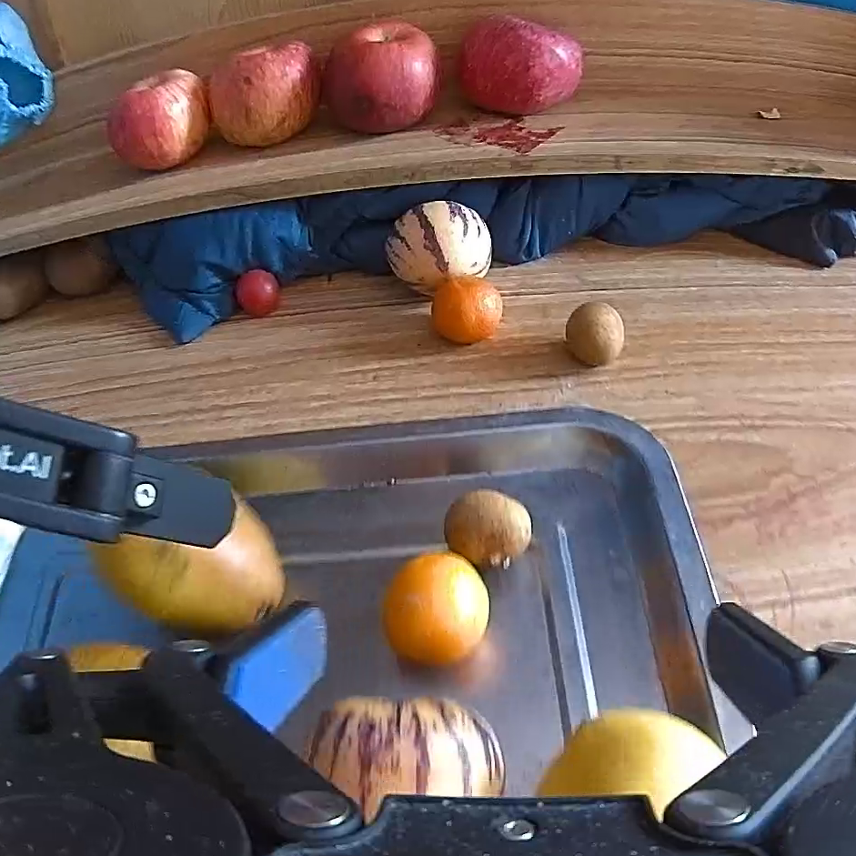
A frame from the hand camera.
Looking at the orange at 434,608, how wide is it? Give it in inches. 1.3 in
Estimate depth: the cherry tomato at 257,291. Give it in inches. 13.1 in
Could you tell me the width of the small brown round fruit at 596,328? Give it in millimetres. 26 mm
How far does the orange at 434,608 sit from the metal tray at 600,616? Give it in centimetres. 5.9 cm
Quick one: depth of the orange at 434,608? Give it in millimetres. 197 mm
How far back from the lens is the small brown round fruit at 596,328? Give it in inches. 11.5 in
